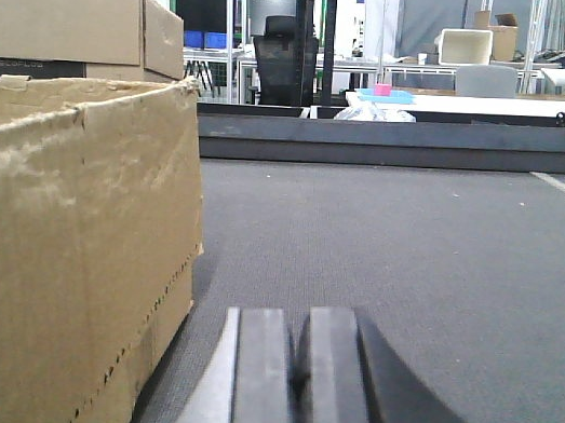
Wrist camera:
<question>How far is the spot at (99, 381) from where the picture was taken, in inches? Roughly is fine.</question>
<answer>10 inches</answer>
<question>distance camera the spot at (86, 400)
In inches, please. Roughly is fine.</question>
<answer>10 inches</answer>
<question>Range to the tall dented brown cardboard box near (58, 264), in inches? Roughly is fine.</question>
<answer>8 inches</answer>
